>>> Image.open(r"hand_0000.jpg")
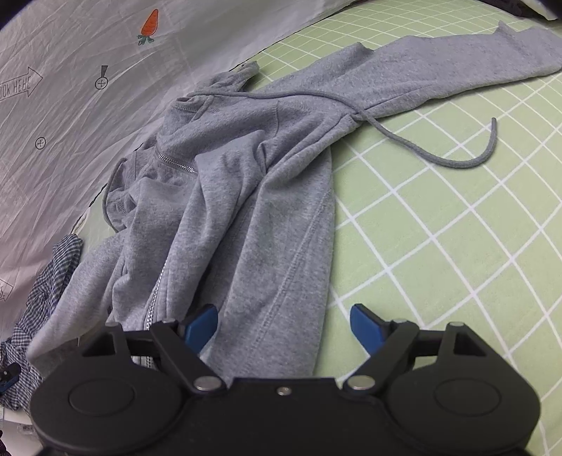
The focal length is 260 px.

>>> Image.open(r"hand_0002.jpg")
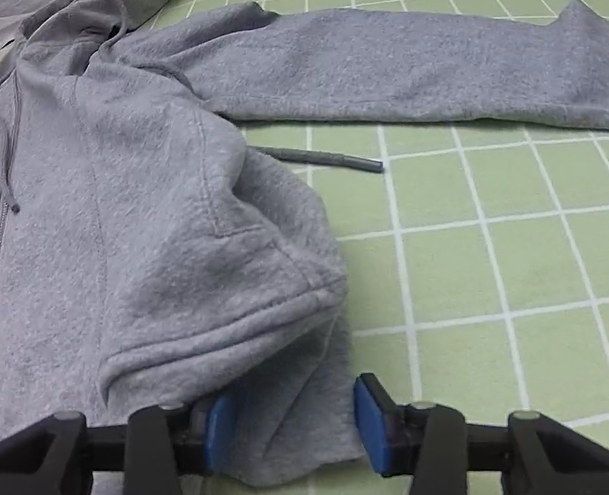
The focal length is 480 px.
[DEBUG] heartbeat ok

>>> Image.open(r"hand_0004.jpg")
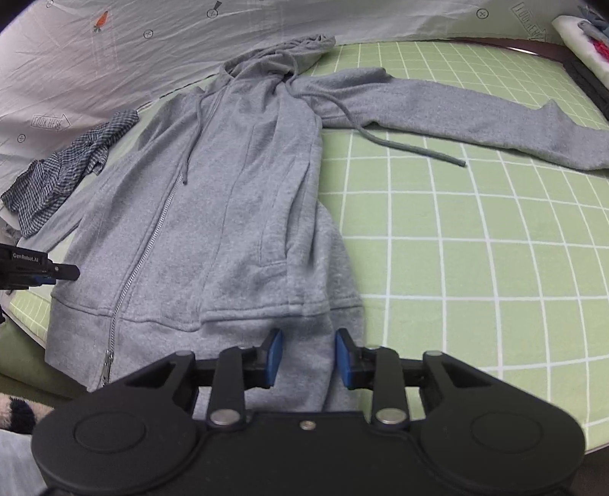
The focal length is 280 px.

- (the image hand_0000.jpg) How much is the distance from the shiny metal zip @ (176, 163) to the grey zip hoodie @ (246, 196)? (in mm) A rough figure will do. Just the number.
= 135
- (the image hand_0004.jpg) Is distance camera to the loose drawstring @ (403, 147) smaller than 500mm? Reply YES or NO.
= YES
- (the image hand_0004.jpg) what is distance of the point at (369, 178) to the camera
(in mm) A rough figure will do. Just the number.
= 237
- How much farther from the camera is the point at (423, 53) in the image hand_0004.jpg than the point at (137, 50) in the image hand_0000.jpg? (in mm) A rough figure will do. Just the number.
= 50
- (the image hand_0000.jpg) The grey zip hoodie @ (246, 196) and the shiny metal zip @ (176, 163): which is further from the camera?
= shiny metal zip
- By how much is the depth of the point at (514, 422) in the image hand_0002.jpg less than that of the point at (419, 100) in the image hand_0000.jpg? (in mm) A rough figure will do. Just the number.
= 106
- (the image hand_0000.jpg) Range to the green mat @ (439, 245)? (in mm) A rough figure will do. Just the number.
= 148
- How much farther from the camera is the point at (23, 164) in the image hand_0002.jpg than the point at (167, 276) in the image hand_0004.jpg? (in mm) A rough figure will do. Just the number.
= 58
